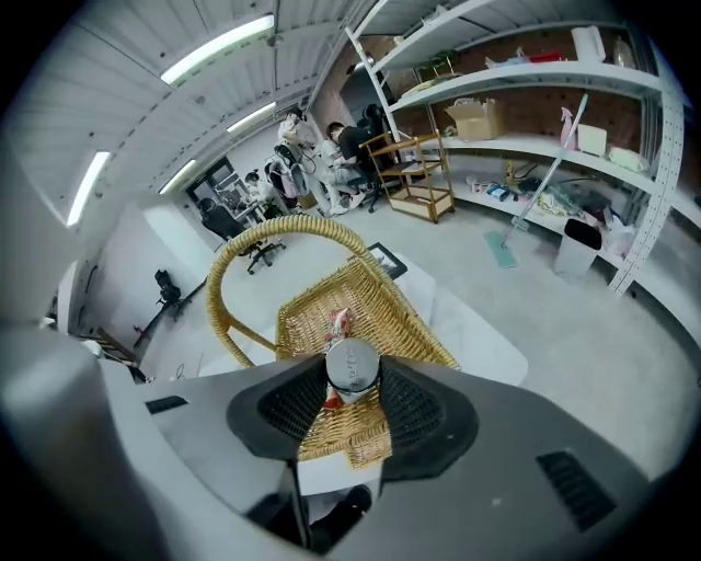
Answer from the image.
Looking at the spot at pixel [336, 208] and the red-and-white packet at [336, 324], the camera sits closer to the red-and-white packet at [336, 324].
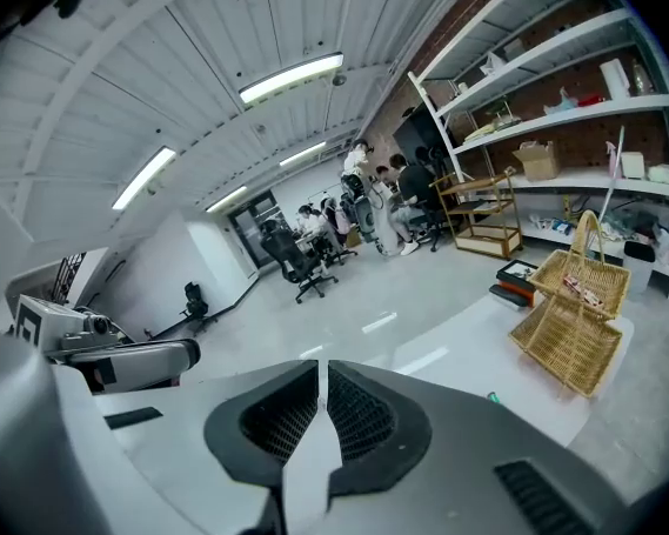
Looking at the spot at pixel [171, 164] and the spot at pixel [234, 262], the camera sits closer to the spot at pixel [171, 164].
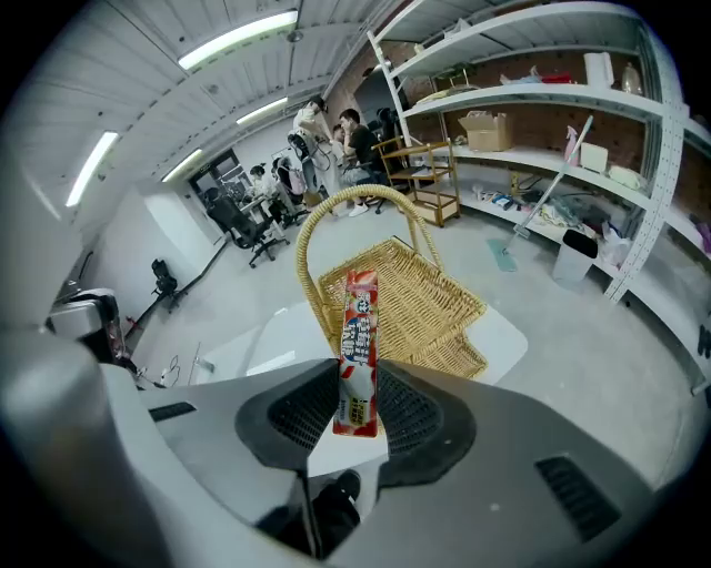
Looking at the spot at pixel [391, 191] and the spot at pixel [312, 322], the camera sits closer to the spot at pixel [391, 191].
